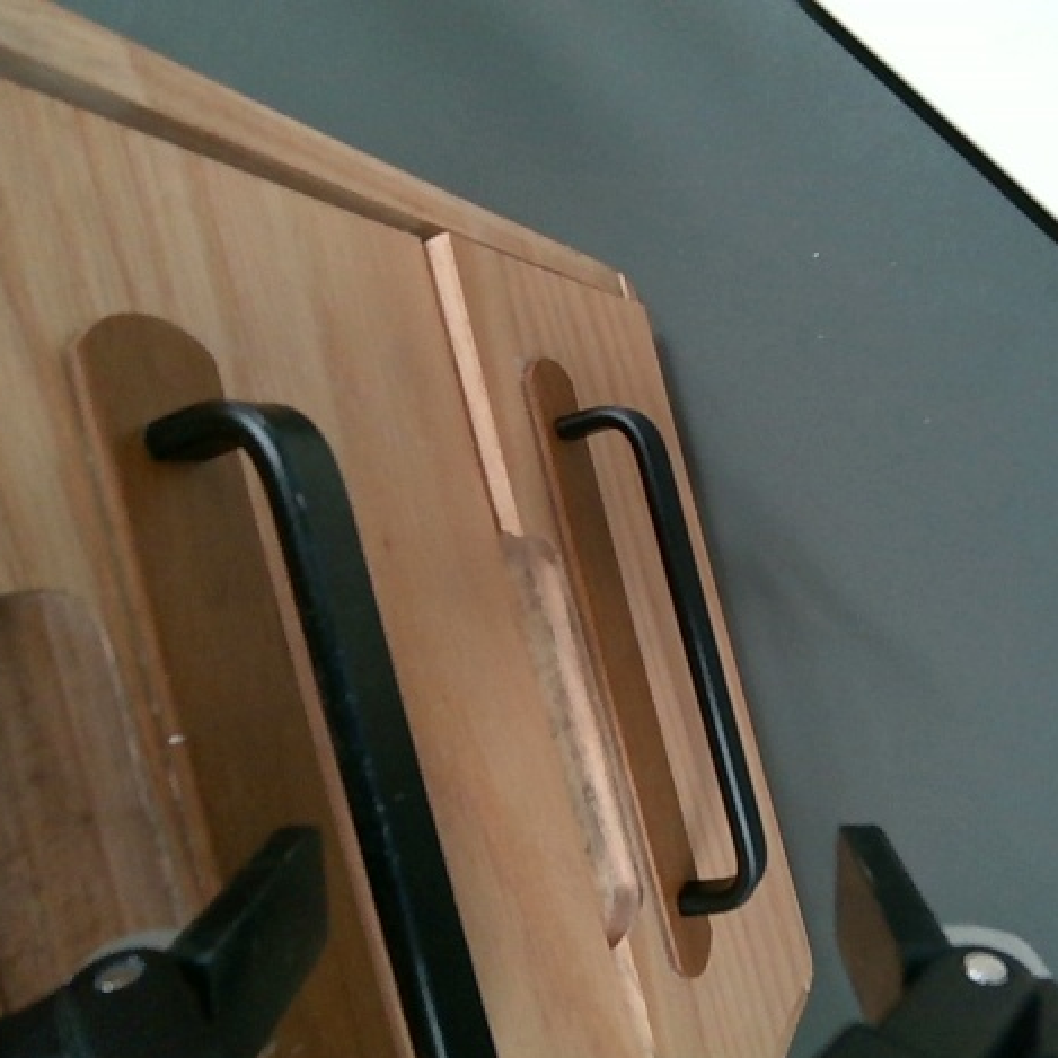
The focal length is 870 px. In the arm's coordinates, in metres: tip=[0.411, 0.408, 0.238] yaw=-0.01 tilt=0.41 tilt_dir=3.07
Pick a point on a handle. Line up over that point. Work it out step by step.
Handle: at (702, 896)
Going straight down, the gripper lands at: (838, 602)
Gap right in the image ≈ -0.021 m
Gap up in the image ≈ -0.079 m
Image right, in the arm's axes = (cos(yaw), sin(yaw)) = (cos(-0.01), sin(-0.01)) = (1.000, -0.010)
Image up, in the arm's axes = (-sin(yaw), cos(yaw)) = (0.010, 1.000)
Move = gap right * image right + gap up * image up = -0.021 * (1.000, -0.010) + (-0.079) * (0.010, 1.000) = (-0.022, -0.079) m
Goal = tip + move = (0.411, 0.408) + (-0.022, -0.079) = (0.389, 0.329) m
Distance to move = sqrt((-0.022)^2 + (-0.079)^2) = 0.082 m
Lined up before moving (within 0.02 m)? 0.082 >= 0.02, so no
